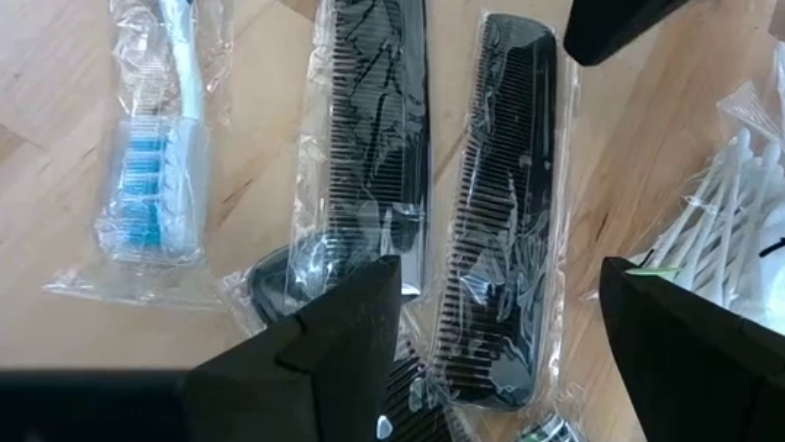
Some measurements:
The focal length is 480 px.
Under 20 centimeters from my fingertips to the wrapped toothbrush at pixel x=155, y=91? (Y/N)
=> Y
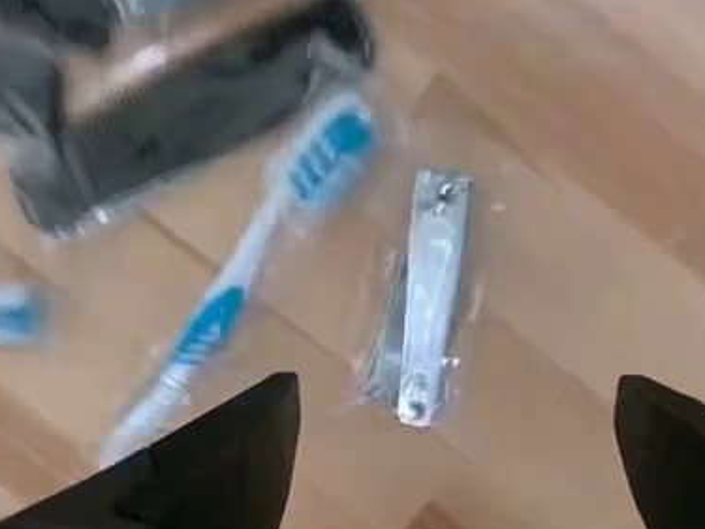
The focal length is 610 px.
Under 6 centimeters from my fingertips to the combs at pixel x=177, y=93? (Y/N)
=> N
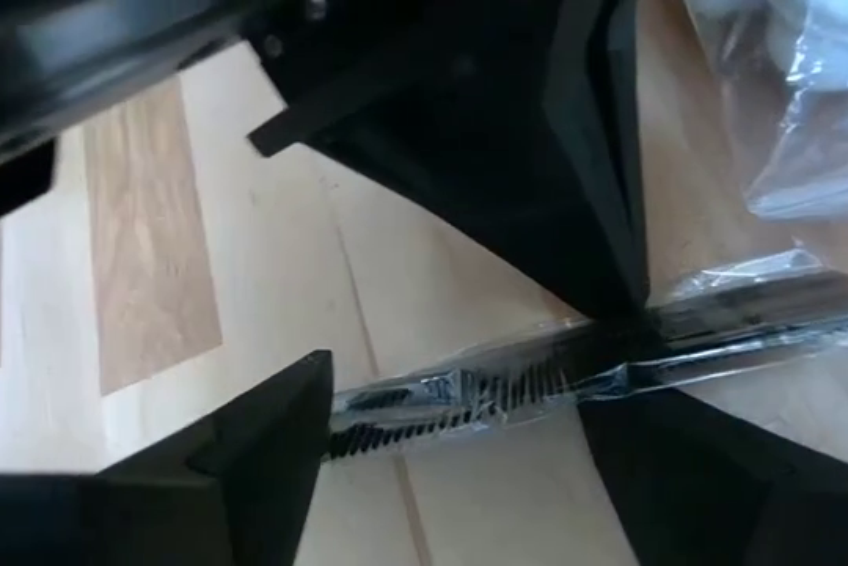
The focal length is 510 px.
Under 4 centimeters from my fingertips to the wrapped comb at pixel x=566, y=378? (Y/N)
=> Y
